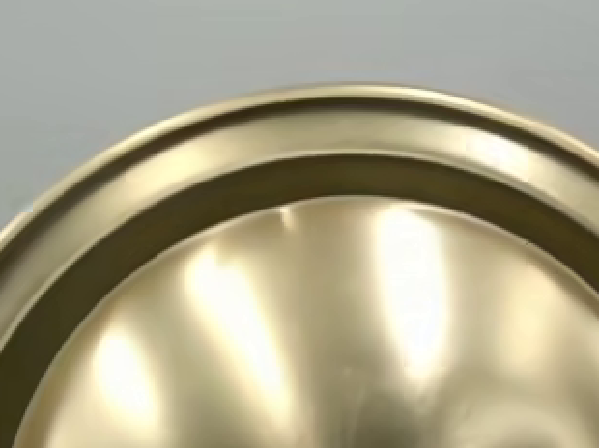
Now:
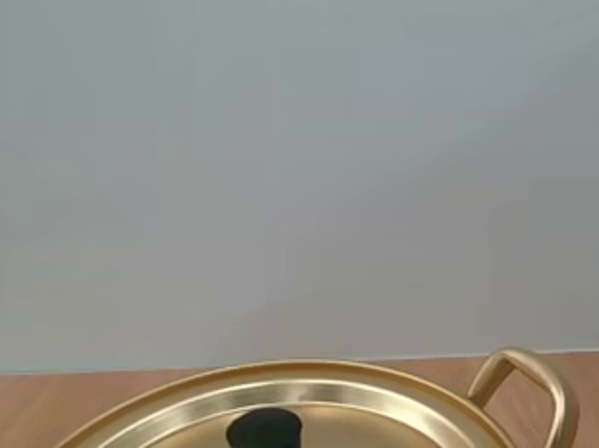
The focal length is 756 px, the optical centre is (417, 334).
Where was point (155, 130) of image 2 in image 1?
out of view
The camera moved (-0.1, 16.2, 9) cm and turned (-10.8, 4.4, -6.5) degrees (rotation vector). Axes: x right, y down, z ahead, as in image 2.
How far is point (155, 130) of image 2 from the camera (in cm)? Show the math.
Same point in image 1: out of view, so can't triangulate
Depth ≈ 37.5 cm
